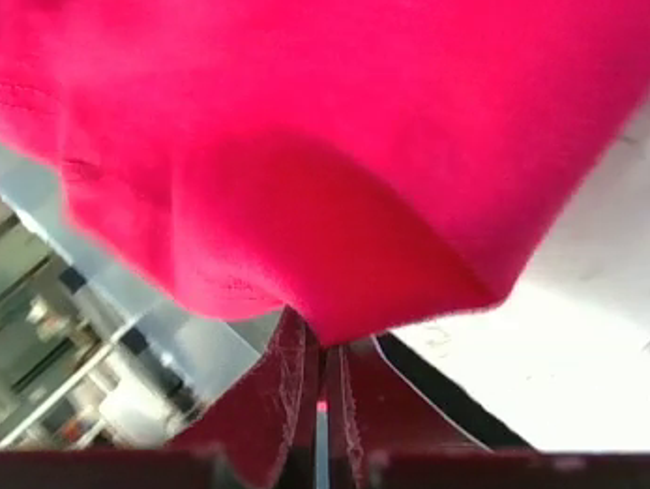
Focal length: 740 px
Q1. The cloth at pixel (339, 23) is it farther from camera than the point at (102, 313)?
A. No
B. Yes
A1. A. No

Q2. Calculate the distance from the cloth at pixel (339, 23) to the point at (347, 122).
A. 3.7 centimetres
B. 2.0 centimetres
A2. B. 2.0 centimetres

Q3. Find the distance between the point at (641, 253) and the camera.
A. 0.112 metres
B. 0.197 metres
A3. A. 0.112 metres

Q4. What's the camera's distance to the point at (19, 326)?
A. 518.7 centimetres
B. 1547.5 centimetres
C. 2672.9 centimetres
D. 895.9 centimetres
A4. A. 518.7 centimetres

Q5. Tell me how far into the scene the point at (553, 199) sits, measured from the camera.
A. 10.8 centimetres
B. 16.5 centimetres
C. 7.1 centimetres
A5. A. 10.8 centimetres

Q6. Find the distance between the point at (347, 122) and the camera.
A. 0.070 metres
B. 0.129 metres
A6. B. 0.129 metres

